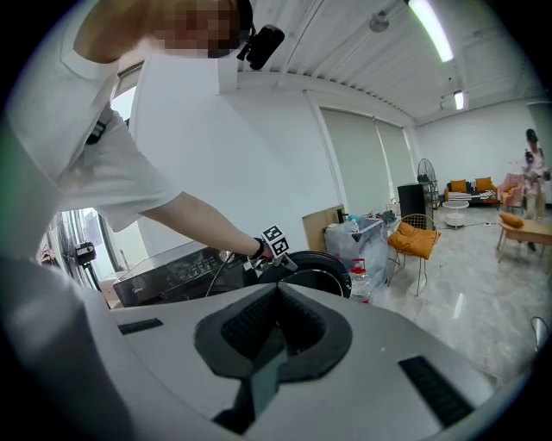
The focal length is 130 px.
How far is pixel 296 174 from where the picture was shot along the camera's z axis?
1426mm

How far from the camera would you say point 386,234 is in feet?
3.770

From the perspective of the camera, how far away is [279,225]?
1399mm

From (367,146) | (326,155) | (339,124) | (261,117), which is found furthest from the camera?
(367,146)

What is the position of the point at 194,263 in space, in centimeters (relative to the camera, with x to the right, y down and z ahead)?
(-32.1, 17.4, 43.9)

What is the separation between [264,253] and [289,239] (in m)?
1.043

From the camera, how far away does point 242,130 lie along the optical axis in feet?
4.014

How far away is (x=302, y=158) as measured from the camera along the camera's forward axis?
143.9cm

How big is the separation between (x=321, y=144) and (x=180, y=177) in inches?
66.32

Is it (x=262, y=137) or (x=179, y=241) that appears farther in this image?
(x=262, y=137)

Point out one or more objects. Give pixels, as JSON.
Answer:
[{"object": "door", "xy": [315, 268]}]

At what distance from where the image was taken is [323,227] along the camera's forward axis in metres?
1.521

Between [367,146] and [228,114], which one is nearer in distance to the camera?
[228,114]

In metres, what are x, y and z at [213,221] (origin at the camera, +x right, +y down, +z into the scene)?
(-0.146, 0.008, 0.279)

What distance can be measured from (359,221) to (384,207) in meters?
1.569

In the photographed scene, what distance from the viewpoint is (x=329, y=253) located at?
4.913ft

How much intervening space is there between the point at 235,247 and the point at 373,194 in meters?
2.744

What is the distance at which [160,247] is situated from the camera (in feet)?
3.486
